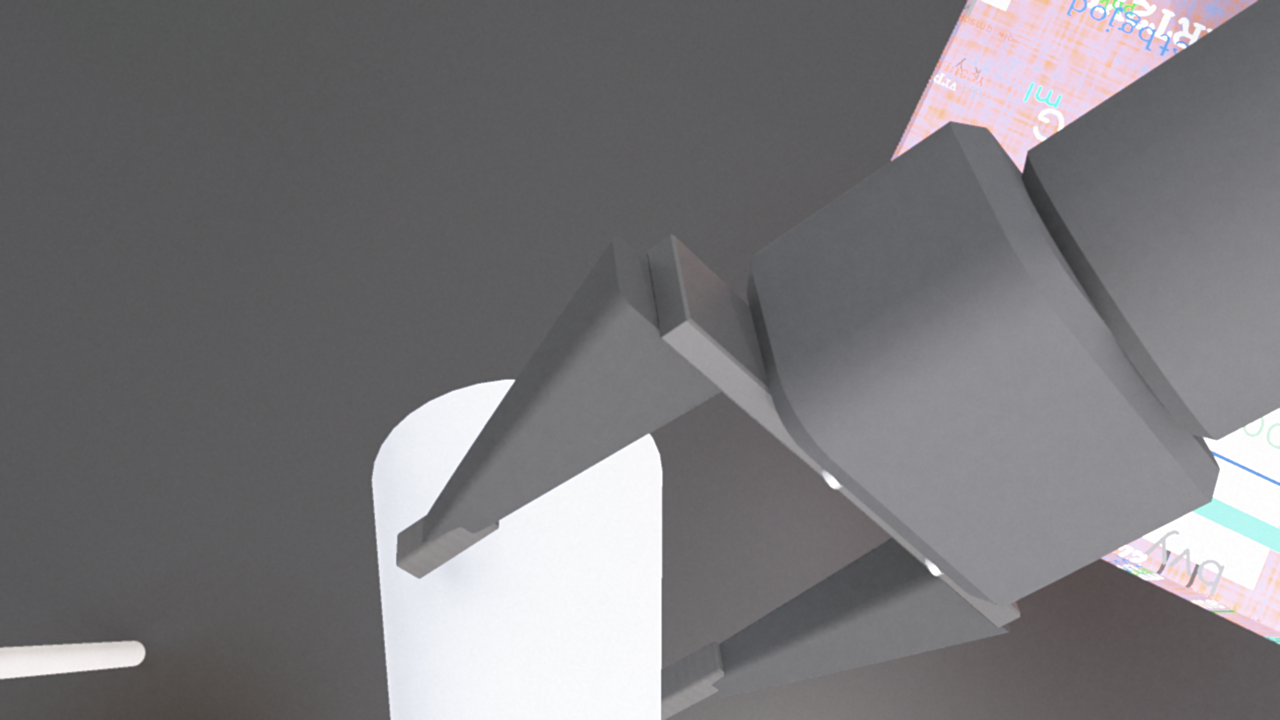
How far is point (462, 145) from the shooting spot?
5.251 feet

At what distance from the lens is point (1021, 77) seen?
0.615 metres

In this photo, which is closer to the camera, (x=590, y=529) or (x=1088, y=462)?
(x=1088, y=462)

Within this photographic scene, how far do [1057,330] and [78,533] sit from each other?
1.527 meters

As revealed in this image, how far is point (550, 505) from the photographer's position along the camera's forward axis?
0.851 ft

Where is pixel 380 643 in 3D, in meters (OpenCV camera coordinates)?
(-0.302, 0.329, 1.483)

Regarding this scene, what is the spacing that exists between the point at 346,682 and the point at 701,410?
0.521 meters

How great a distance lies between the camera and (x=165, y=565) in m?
1.504

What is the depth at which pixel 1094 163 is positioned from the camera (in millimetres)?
197

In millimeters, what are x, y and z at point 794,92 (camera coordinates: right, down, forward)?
(195, -337, 1607)

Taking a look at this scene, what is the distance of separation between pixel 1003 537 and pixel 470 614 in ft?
0.327

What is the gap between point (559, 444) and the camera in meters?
0.220

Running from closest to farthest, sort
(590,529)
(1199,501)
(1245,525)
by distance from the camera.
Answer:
1. (1199,501)
2. (590,529)
3. (1245,525)

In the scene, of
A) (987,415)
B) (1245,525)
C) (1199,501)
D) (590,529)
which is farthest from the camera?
(1245,525)

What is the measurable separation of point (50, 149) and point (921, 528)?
1628 mm

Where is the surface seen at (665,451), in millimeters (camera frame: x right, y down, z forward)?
(30, 109, 1521)

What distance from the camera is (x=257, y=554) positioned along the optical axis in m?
1.505

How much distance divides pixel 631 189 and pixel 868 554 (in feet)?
4.400

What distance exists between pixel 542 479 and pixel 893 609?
0.083 m

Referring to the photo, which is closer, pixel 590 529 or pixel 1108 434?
pixel 1108 434

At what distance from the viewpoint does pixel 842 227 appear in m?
0.214

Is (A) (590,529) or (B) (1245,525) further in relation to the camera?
(B) (1245,525)

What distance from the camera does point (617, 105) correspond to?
1607 mm
